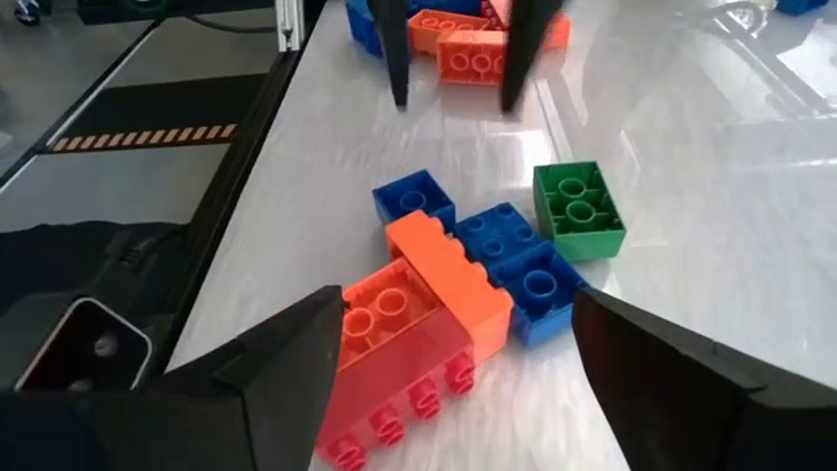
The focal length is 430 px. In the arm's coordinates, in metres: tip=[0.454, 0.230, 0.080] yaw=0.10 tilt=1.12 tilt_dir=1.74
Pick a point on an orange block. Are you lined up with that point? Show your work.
Orange block: pixel (478, 302)
Where the gripper would land, going straight down: (473, 413)
Gap right in the picture ≈ 0.006 m
Gap up in the picture ≈ 0.030 m
Picture right, in the arm's axes = (cos(yaw), sin(yaw)) = (cos(0.10), sin(0.10)) = (0.995, 0.100)
Picture up, in the arm's axes = (-sin(yaw), cos(yaw)) = (-0.100, 0.995)
Move = gap right × picture right + gap up × picture up = 0.006 × (0.995, 0.100) + 0.030 × (-0.100, 0.995) = (0.003, 0.030) m
New position = tip + move = (0.454, 0.230) + (0.003, 0.030) = (0.457, 0.260) m
Length of the move = √(0.003² + 0.030²) = 0.030 m
Lined up (within 0.02 m)? 0.030 ≥ 0.02, so no
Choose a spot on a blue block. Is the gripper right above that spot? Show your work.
Blue block: pixel (413, 194)
Where the gripper would land, going straight down: (473, 413)
Gap right in the picture ≈ -0.019 m
Gap up in the picture ≈ 0.099 m
Picture right, in the arm's axes = (cos(yaw), sin(yaw)) = (cos(0.10), sin(0.10)) = (0.995, 0.100)
Picture up, in the arm's axes = (-sin(yaw), cos(yaw)) = (-0.100, 0.995)
Move = gap right × picture right + gap up × picture up = -0.019 × (0.995, 0.100) + 0.099 × (-0.100, 0.995) = (-0.029, 0.097) m
New position = tip + move = (0.454, 0.230) + (-0.029, 0.097) = (0.425, 0.327) m
Length of the move = √((-0.029)² + 0.097²) = 0.101 m
Lined up (within 0.02 m)? 0.101 ≥ 0.02, so no
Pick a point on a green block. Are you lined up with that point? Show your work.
Green block: pixel (580, 221)
Where the gripper would land, going straight down: (473, 413)
Gap right in the picture ≈ 0.056 m
Gap up in the picture ≈ 0.074 m
Picture right, in the arm's axes = (cos(yaw), sin(yaw)) = (cos(0.10), sin(0.10)) = (0.995, 0.100)
Picture up, in the arm's axes = (-sin(yaw), cos(yaw)) = (-0.100, 0.995)
Move = gap right × picture right + gap up × picture up = 0.056 × (0.995, 0.100) + 0.074 × (-0.100, 0.995) = (0.048, 0.079) m
New position = tip + move = (0.454, 0.230) + (0.048, 0.079) = (0.502, 0.309) m
Length of the move = √(0.048² + 0.079²) = 0.092 m
Lined up (within 0.02 m)? 0.092 ≥ 0.02, so no
